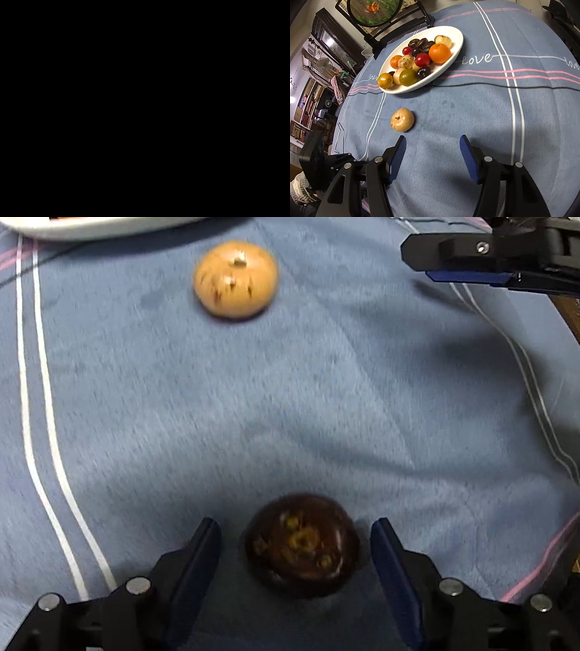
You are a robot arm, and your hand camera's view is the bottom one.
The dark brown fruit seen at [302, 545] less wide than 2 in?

yes

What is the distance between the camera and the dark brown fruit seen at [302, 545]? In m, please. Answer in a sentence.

Along the camera's viewing axis, the dark brown fruit seen at [302, 545] is 0.110 m out.

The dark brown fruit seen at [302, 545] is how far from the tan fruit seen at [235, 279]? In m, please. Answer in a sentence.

Taking depth into account, the tan fruit seen at [235, 279] and the dark brown fruit seen at [302, 545] are 0.120 m apart.

